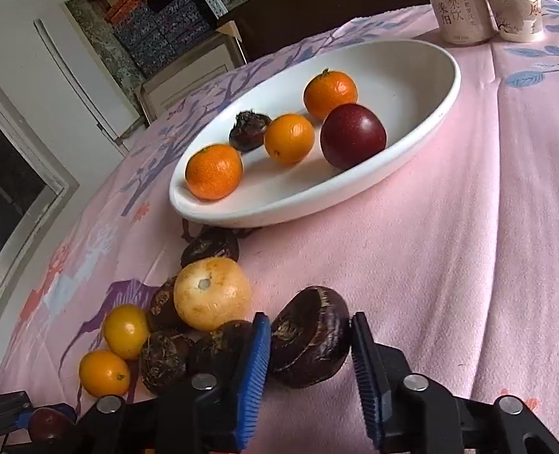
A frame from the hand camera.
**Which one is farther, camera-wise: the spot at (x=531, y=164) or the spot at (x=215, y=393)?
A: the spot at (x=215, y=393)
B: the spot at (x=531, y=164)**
B: the spot at (x=531, y=164)

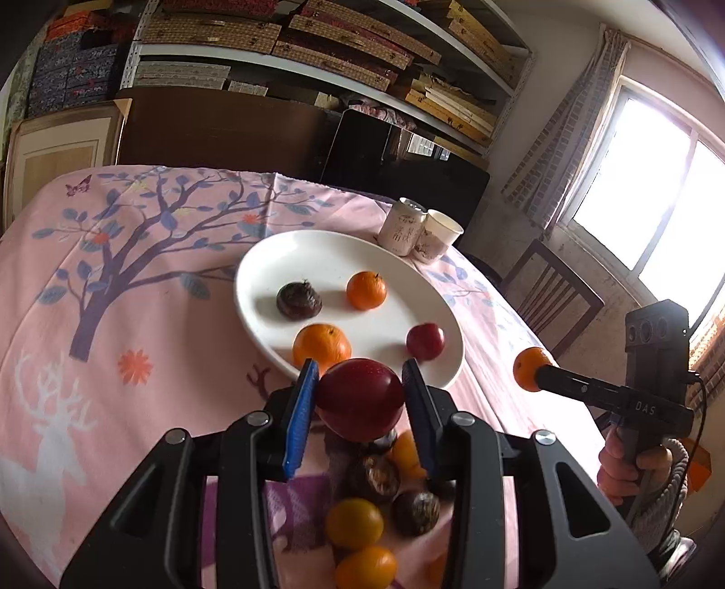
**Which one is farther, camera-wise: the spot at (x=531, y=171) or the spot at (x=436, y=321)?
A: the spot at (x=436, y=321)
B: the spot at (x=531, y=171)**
B: the spot at (x=531, y=171)

